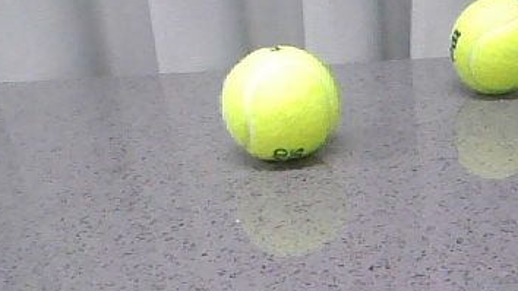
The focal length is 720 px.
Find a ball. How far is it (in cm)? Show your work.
Location: (281, 100)
Opposite edges: (221, 103), (338, 103)
Size in pixels = 338 − 221 = 117 px
Physical size ≈ 7.1 cm
Distance from the camera = focal length × physical size / size in pixels = 720 × 7.1 / 117 = 43.7 cm
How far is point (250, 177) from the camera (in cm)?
42.9
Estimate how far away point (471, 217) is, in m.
0.36
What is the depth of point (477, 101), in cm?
52.9
